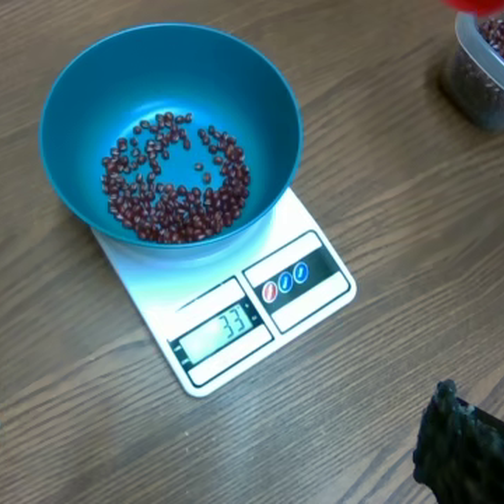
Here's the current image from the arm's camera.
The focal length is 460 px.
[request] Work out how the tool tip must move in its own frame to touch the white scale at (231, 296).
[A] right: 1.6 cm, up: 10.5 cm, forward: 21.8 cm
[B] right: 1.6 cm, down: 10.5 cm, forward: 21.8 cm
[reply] [B] right: 1.6 cm, down: 10.5 cm, forward: 21.8 cm
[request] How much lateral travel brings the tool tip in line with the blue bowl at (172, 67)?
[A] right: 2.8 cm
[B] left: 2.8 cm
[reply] [B] left: 2.8 cm
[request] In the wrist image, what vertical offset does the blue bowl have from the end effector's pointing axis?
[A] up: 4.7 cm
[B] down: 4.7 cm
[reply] [A] up: 4.7 cm
